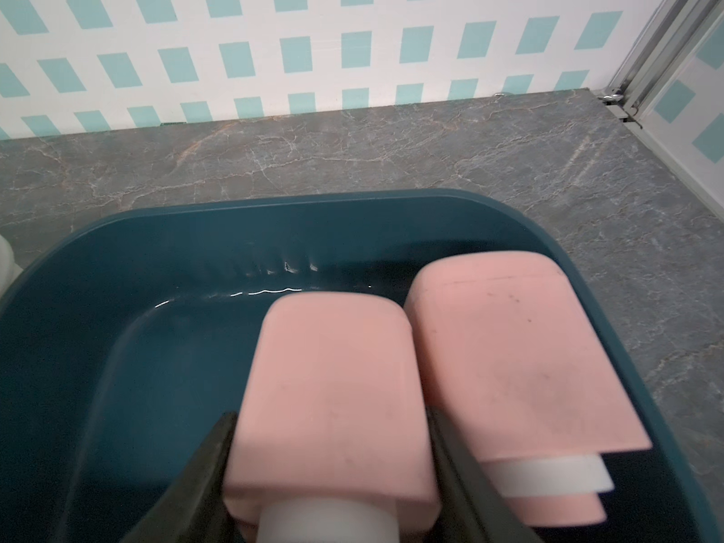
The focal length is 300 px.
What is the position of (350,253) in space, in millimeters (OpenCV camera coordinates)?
(-8, -10, 185)

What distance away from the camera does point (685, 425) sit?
0.568 ft

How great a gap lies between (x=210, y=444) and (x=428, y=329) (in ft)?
0.238

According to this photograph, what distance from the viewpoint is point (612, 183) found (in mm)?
266

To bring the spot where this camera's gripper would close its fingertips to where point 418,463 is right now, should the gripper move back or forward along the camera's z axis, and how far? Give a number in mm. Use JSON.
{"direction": "back", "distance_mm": 25}

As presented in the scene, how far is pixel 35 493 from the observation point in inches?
4.59

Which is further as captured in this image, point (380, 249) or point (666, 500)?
point (380, 249)

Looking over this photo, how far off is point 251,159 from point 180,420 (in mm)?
208

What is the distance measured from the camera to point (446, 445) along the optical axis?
0.272 ft

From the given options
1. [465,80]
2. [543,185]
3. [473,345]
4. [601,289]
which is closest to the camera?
[473,345]

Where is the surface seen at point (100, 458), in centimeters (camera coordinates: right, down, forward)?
(-13.2, 8.8, 14.0)

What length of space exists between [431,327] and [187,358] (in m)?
0.145

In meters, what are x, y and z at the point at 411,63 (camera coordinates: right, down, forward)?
(0.051, -0.209, 0.330)

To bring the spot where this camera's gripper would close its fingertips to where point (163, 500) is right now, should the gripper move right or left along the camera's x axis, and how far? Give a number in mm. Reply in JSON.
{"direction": "left", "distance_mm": 30}

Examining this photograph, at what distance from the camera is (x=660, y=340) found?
19.6 cm

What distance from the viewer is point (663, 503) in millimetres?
103

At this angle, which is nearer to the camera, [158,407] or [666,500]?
[666,500]

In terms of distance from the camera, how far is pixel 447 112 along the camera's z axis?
1.036 feet

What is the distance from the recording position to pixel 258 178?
25.7 centimetres

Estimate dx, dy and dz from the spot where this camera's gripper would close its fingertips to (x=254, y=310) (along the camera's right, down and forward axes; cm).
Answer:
(-6.0, -2.5, 9.3)

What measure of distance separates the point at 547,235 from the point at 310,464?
13.4 centimetres

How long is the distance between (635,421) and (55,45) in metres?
0.479

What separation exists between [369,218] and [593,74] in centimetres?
37.2

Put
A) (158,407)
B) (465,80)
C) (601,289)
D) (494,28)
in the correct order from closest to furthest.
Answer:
(158,407), (601,289), (494,28), (465,80)

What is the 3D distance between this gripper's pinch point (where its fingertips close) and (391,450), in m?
0.032

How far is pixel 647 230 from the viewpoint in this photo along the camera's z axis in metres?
0.241

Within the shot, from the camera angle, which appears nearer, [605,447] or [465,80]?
[605,447]
